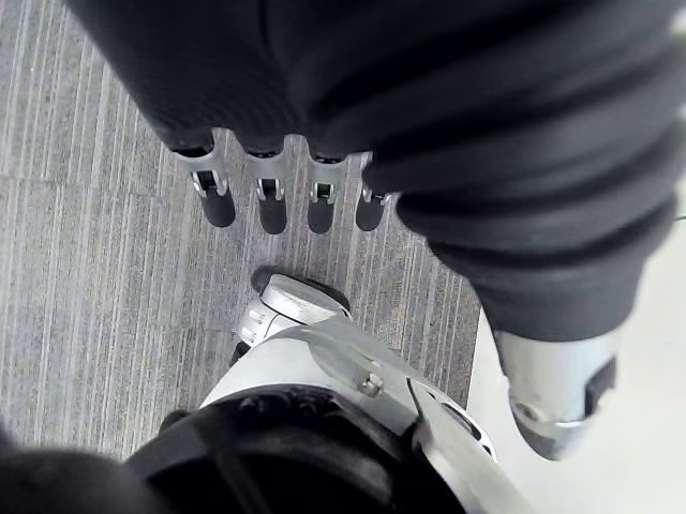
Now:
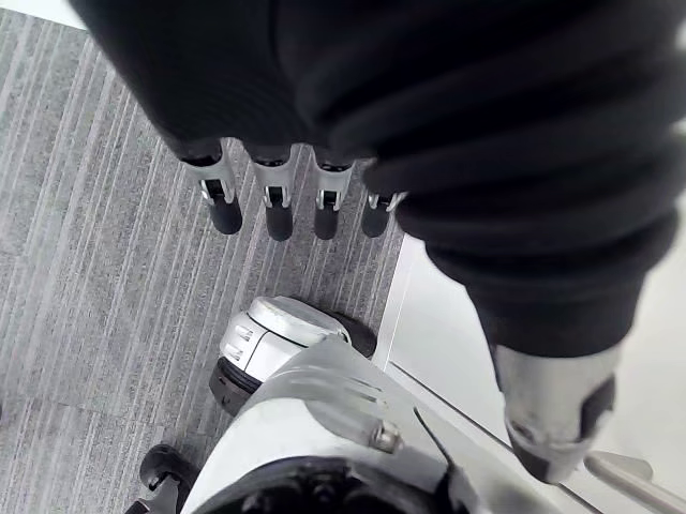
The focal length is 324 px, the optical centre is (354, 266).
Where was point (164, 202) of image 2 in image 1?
hidden
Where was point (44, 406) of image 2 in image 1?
[199, 335]
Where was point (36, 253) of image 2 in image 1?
[170, 191]
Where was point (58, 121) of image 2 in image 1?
hidden
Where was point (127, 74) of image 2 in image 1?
on the gripper
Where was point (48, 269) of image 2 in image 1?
[183, 205]
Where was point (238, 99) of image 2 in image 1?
on the gripper
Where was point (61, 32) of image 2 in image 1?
out of view
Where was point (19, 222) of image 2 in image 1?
[148, 163]
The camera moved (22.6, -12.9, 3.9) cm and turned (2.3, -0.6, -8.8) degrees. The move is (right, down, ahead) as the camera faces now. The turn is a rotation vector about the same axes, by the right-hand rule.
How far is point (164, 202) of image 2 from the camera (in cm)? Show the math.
Match in image 1: hidden, so can't triangulate
Depth ≈ 55.0 cm
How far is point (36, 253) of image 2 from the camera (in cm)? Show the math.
Match in image 1: (170, 191)
Lens distortion: small
With the camera's turn undone = (170, 191) rotated by (-2.3, 0.6, 8.8) degrees = (189, 178)
Disparity in x = 189 - 36 = 153 px
Pixels from centre = 189 - 354 = -165 px
Depth = (focal length * move right - pixels from centre * move ahead) / disparity = (324 * 22.6 - (-165) * 3.9) / 153 = (7322.4 - (-643.5)) / 153 = 7965.9 / 153 = 52.1 cm
